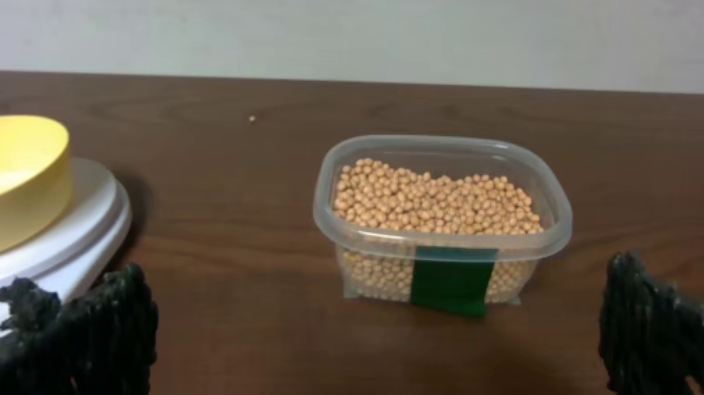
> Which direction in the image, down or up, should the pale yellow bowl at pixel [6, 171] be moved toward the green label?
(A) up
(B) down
B
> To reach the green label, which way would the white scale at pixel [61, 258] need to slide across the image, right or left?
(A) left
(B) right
B
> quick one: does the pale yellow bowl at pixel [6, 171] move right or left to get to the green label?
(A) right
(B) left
A
